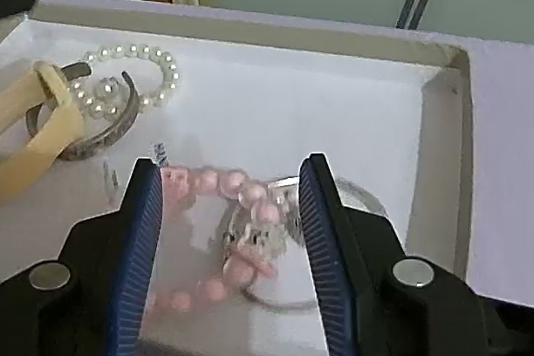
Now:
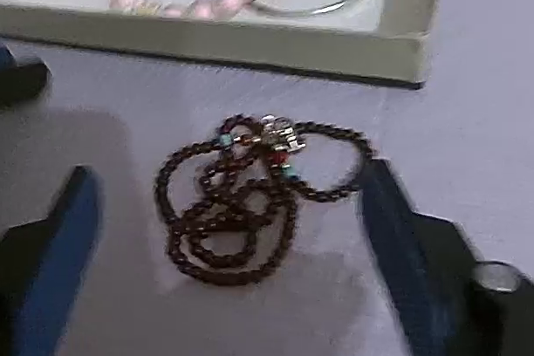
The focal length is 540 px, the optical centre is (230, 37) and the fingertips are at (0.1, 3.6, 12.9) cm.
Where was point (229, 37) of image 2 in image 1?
[209, 338]
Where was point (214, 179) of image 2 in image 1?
out of view
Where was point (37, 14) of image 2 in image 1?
out of view
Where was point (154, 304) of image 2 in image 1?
out of view
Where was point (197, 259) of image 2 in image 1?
out of view
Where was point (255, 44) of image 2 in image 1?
[238, 347]
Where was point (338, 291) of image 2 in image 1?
out of view
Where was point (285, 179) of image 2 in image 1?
out of view
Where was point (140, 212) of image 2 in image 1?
out of view
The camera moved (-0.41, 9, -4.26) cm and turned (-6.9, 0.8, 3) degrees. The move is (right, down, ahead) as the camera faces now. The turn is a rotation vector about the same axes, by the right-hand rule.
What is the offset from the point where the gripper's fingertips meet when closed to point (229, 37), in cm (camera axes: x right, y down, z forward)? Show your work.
Same point in image 1: (209, 338)
Lens distortion: too large to triangulate
Depth ≈ 21.1 cm
Right of the camera = (x − centre x) × depth ÷ focal length = (229 − 230) × 21.1 ÷ 540 = 0.0 cm
Down from the camera = (y − centre y) × depth ÷ focal length = (37 − 37) × 21.1 ÷ 540 = 0.0 cm
From the fingertips = (right, down, depth) − fingertips = (0.0, 0.0, 21.1) − (0.1, 3.6, 12.9) = (-0.1, -3.6, 8.2) cm
Between the fingers? no
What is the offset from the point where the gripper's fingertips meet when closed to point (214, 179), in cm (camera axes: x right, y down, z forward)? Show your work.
Same point in image 1: out of view, so can't triangulate
Depth ≈ 18.5 cm
Right of the camera = (x − centre x) × depth ÷ focal length = (214 − 230) × 18.5 ÷ 540 = -0.5 cm
Down from the camera = (y − centre y) × depth ÷ focal length = (179 − 37) × 18.5 ÷ 540 = 4.9 cm
From the fingertips = (right, down, depth) − fingertips = (-0.5, 4.9, 18.5) − (0.1, 3.6, 12.9) = (-0.6, 1.3, 5.6) cm
Between the fingers? no
